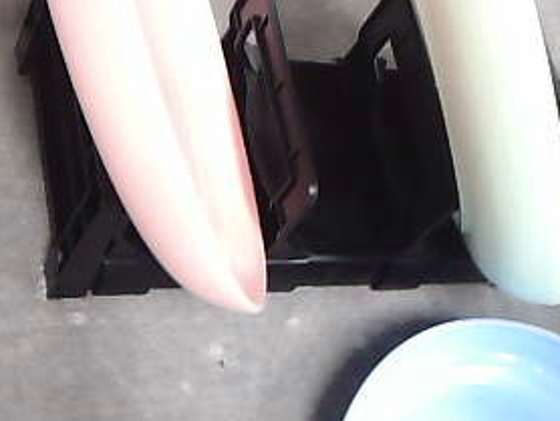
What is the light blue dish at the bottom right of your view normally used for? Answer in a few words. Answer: Holding or serving food
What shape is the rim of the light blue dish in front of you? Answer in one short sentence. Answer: The rim of the light blue dish is curved and looks round.
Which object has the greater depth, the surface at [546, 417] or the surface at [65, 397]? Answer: The surface at [546, 417]
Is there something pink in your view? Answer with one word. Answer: Yes
